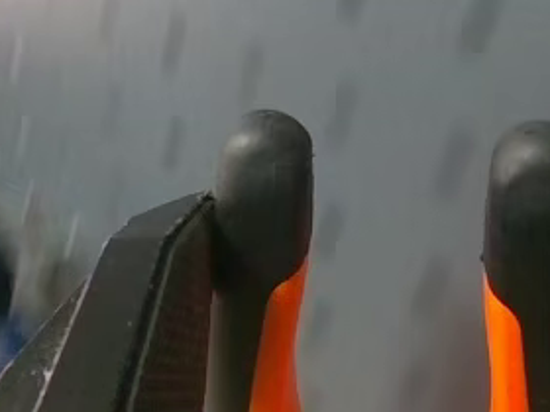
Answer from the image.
Depth-wise, of the spot at (287, 254) and the spot at (374, 38), the nearer is the spot at (287, 254).
By my estimate, the spot at (99, 124) is 222 mm from the camera.
From the spot at (539, 275) to the spot at (287, 254) it is 30 mm.
When the spot at (97, 53) and the spot at (539, 275) are compared by camera distance, the farther is the spot at (97, 53).
